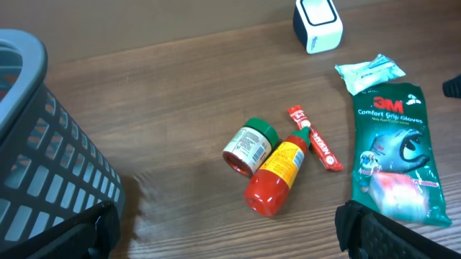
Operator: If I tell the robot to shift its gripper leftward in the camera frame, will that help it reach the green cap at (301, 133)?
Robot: no
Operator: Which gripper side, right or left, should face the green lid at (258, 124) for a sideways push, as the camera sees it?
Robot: right
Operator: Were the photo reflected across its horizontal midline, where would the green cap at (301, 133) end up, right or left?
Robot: right
